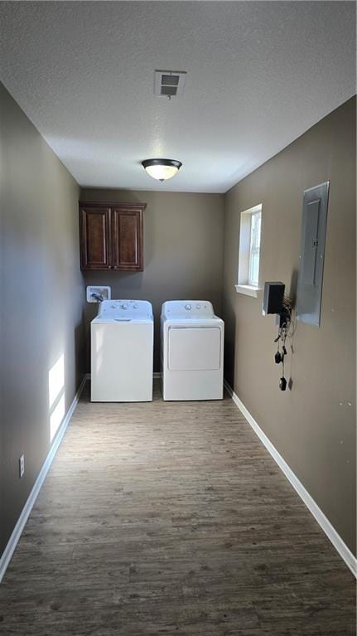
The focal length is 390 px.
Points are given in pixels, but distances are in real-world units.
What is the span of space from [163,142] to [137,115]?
517 millimetres

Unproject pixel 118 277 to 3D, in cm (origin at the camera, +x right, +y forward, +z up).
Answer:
(-72, 467, 49)

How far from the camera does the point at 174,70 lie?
5.46 feet

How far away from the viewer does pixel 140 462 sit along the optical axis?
2.82 meters

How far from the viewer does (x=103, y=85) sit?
5.96 ft

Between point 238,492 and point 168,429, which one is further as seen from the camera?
point 168,429

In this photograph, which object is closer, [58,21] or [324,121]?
[58,21]

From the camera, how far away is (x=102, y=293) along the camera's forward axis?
464 centimetres

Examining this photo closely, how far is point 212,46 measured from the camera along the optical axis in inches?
58.2

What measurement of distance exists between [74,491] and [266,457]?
4.57ft

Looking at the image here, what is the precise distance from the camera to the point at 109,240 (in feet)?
14.3

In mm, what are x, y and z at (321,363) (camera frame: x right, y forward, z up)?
(812, 2189, -258)

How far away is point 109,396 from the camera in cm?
401

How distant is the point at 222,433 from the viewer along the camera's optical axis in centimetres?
332

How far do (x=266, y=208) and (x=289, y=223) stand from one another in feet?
1.77

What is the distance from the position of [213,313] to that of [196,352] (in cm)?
76

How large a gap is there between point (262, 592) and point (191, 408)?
2.21m

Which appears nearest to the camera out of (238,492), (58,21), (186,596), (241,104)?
(58,21)

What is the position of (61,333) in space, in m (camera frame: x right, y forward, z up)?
(-0.99, 3.26, -0.13)

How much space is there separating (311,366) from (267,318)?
833 millimetres

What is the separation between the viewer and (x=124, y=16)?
131 centimetres

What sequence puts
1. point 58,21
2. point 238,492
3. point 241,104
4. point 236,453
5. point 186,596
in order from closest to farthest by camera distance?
point 58,21
point 186,596
point 241,104
point 238,492
point 236,453
